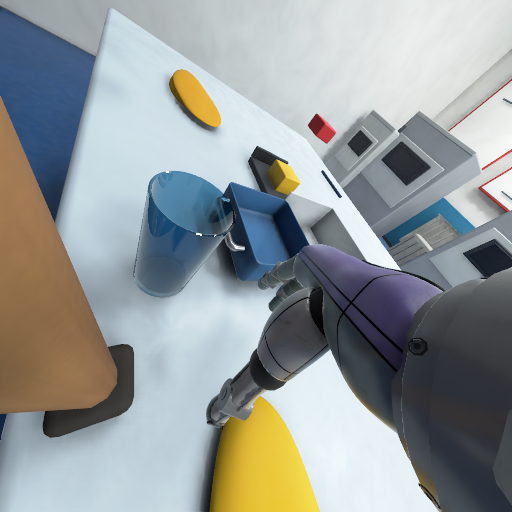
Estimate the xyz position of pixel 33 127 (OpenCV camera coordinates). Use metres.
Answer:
(-1.250, -0.722, 1.097)

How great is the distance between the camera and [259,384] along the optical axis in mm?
99

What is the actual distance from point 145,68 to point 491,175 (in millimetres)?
4688

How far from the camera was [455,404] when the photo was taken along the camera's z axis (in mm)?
33

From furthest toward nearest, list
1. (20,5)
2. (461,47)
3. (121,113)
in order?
(461,47)
(20,5)
(121,113)

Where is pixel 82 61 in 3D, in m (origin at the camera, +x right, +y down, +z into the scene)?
(-1.506, -1.688, 1.695)

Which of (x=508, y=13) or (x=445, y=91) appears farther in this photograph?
(x=445, y=91)

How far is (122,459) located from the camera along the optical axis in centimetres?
14.0

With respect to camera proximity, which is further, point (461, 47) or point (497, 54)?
point (497, 54)

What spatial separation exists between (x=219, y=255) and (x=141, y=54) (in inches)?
26.52

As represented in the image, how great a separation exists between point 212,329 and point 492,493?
22.3cm

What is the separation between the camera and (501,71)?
2986 mm

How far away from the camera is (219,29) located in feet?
6.279

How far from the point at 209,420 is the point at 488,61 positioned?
18.121 ft

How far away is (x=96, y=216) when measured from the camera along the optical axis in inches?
8.89

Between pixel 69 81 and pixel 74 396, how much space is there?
236.8 centimetres

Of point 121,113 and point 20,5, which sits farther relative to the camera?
point 20,5

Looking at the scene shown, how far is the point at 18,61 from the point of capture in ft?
4.267

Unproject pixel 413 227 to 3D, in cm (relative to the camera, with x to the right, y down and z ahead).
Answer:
(298.2, -54.0, 369.7)

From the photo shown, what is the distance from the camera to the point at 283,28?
2037 mm

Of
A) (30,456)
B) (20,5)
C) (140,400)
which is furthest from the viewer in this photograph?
(20,5)

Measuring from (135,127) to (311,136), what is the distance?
349.8cm

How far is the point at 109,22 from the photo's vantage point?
551 mm
